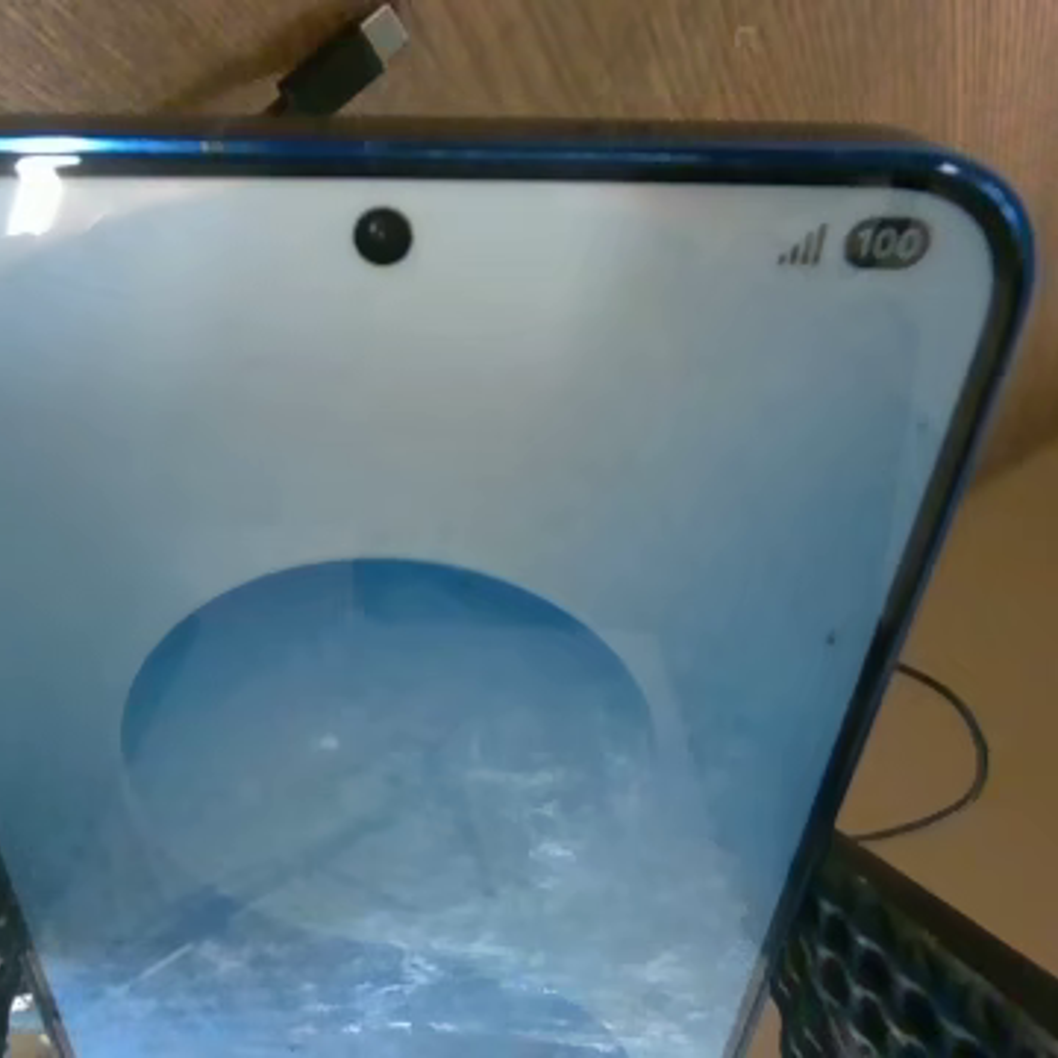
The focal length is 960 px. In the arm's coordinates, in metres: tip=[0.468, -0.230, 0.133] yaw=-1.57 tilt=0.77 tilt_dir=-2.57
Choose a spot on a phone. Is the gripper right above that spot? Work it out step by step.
Phone: at (401, 445)
Spot straight below the gripper: (403, 868)
Gap right in the picture ≈ 0.008 m
Gap up in the picture ≈ 0.048 m
Picture right, in the arm's axes = (cos(yaw), sin(yaw)) = (cos(-1.57), sin(-1.57)) = (0.001, -1.000)
Picture up, in the arm's axes = (-sin(yaw), cos(yaw)) = (1.000, 0.001)
Move = gap right · picture right + gap up · picture up = 0.008 · (0.001, -1.000) + 0.048 · (1.000, 0.001) = (0.048, -0.008) m
Target = tip + move = (0.468, -0.230) + (0.048, -0.008) = (0.516, -0.238) m
Distance to move = √(0.048² + (-0.008)²) = 0.049 m
Lined up (within 0.02 m)? 0.049 ≥ 0.02, so no
